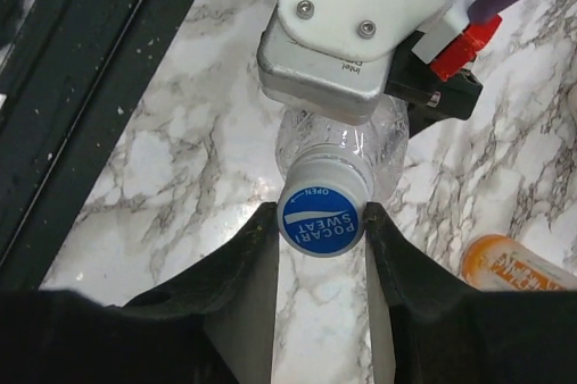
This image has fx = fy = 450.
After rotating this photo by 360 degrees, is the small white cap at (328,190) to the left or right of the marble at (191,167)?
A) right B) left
A)
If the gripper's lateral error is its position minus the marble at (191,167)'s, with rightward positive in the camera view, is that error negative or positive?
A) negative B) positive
B)
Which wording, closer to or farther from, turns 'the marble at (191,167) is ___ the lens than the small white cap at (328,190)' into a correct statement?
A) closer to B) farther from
B)
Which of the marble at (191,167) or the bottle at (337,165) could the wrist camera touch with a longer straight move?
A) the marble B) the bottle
A)
